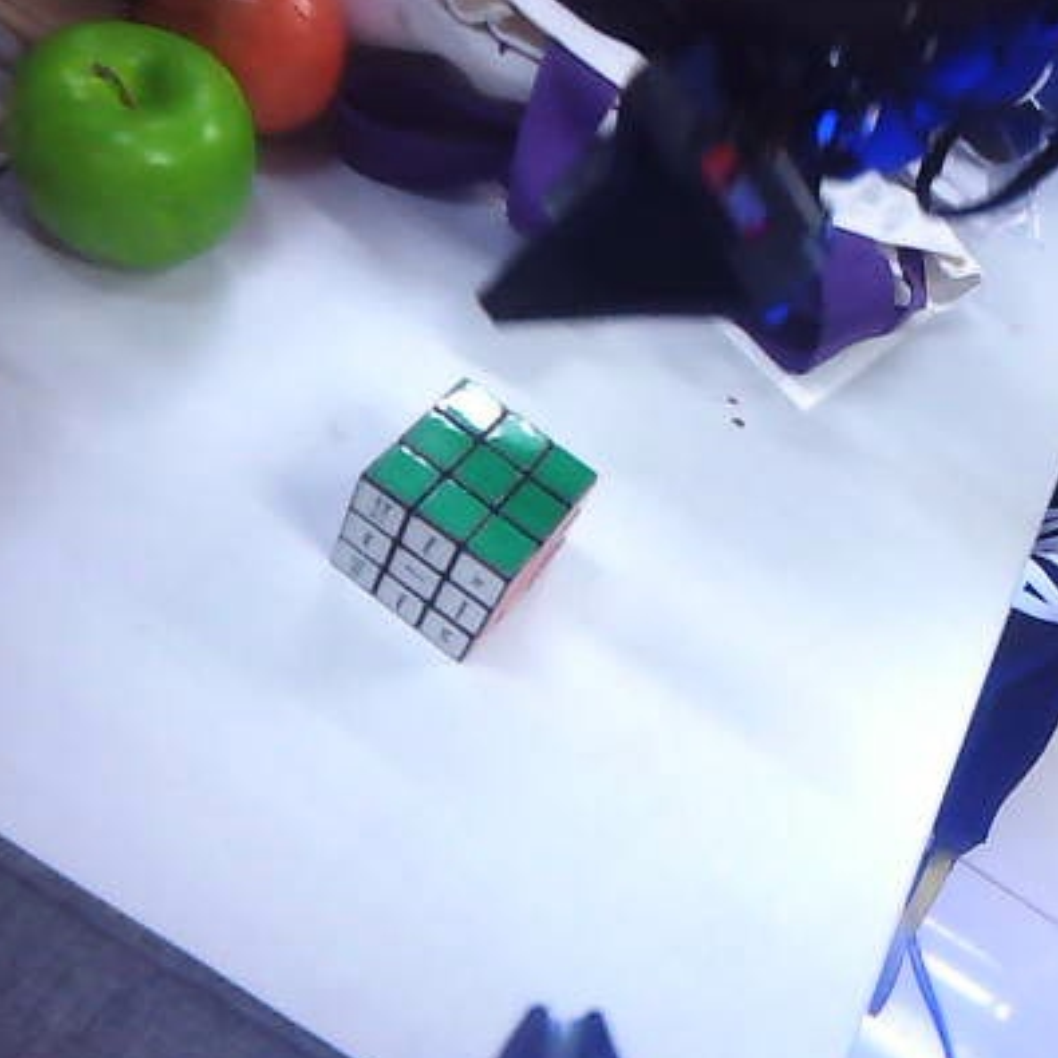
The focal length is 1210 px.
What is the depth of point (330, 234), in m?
0.492
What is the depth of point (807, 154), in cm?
26.1
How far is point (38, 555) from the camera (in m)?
0.378
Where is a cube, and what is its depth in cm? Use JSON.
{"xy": [459, 518], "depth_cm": 37.8}
